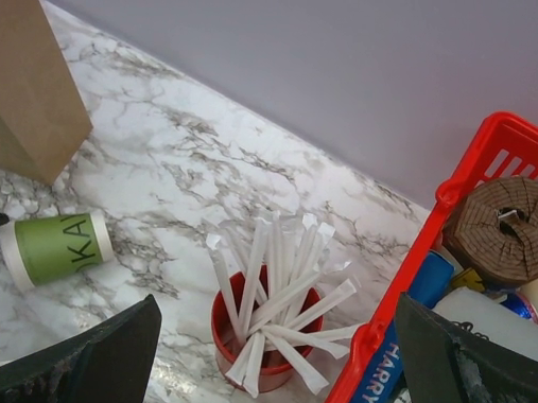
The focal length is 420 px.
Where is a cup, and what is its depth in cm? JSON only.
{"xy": [46, 250], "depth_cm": 47.5}
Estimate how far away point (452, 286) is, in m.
0.425
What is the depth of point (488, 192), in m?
0.408
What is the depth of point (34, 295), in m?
0.520
